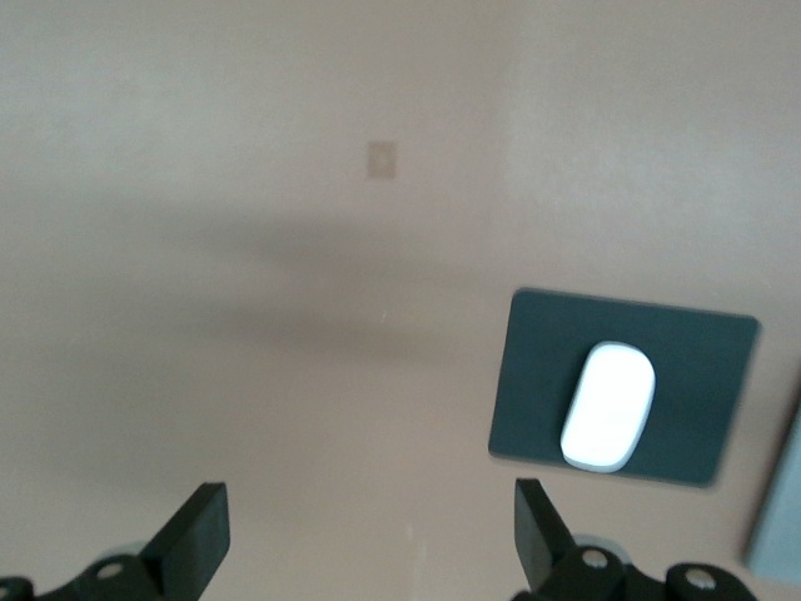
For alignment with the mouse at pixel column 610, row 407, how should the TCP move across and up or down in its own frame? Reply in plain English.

The gripper should go 7.3 in right and 1.8 in down.

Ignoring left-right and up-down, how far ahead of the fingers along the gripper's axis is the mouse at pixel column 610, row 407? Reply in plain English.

Estimated 9.5 in.

